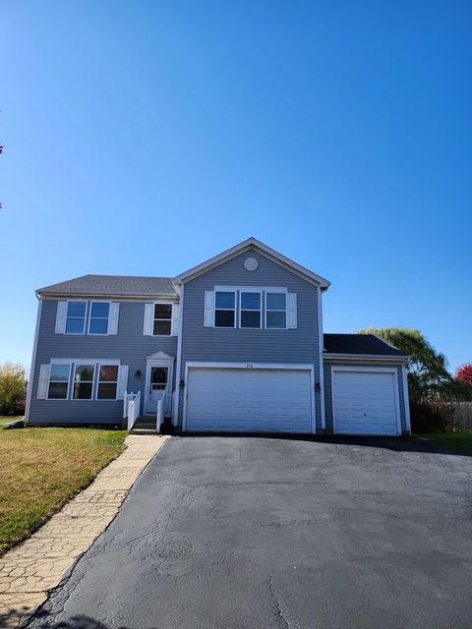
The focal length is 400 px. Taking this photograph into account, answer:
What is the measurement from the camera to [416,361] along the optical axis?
2745 cm

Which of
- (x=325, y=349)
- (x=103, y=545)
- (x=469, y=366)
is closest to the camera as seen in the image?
(x=103, y=545)

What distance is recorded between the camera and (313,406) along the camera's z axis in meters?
15.7

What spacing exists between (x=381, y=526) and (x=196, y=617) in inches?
131

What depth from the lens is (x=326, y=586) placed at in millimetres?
3844

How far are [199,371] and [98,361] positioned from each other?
493 cm

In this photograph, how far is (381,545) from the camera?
4898mm

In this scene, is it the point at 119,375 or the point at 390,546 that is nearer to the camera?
the point at 390,546

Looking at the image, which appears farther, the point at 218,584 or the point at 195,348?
the point at 195,348

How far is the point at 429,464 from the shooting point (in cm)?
1009

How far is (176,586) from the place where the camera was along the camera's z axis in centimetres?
382

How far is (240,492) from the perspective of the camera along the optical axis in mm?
7156

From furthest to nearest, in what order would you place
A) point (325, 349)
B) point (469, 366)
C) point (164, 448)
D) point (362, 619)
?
1. point (469, 366)
2. point (325, 349)
3. point (164, 448)
4. point (362, 619)

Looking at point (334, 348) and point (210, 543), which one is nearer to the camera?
point (210, 543)

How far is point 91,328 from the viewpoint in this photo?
18.0m

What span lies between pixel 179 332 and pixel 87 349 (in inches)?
187

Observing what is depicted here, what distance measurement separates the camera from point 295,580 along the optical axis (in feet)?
13.0

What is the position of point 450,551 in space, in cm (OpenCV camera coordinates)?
(258, 286, 480)

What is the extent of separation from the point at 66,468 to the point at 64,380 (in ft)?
32.0

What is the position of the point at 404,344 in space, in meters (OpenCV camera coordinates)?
(11.77, 2.09, 27.88)

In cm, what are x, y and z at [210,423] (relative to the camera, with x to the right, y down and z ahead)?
(-97, 419, 1541)

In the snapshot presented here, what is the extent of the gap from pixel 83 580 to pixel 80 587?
14cm

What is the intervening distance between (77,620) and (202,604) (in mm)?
1028
